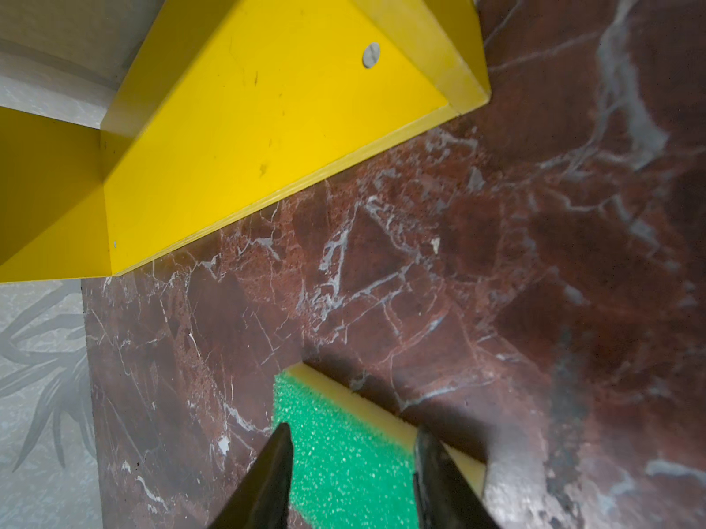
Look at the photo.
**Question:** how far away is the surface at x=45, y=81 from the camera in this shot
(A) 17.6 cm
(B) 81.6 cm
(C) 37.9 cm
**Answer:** C

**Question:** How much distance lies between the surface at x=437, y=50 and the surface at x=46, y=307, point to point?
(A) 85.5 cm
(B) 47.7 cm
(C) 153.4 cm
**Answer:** A

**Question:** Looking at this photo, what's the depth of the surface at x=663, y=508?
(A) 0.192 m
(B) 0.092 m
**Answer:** B

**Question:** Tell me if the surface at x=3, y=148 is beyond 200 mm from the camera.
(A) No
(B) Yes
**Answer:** B

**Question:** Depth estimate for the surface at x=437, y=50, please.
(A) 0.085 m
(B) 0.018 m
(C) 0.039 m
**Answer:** A

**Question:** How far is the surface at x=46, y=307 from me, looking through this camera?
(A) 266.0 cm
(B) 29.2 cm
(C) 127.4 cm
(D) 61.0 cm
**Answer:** D

